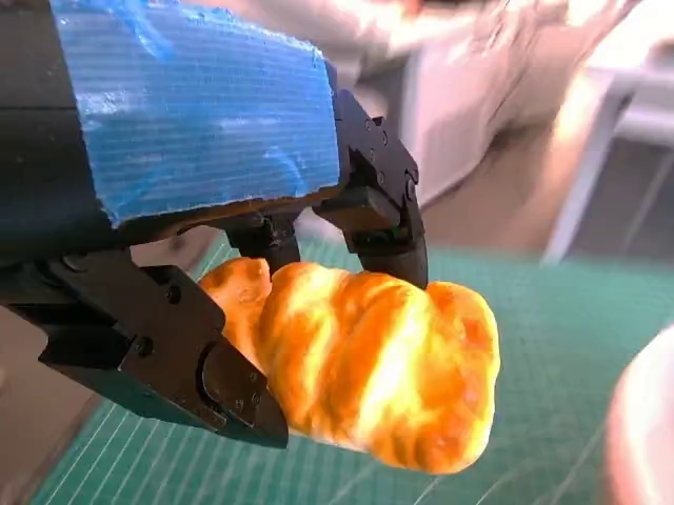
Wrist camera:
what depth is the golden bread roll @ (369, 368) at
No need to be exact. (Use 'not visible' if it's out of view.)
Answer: I'd say 0.10 metres.
